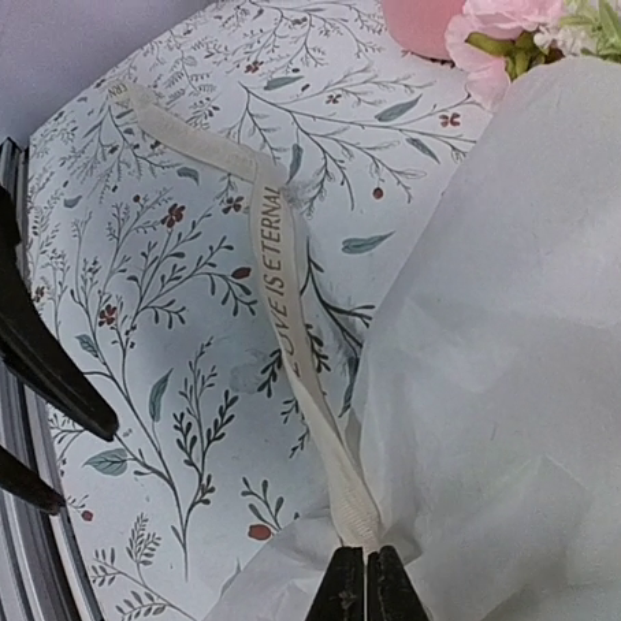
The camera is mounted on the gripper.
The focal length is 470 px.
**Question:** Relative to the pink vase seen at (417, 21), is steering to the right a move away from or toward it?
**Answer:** toward

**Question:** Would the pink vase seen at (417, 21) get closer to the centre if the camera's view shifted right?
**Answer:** yes

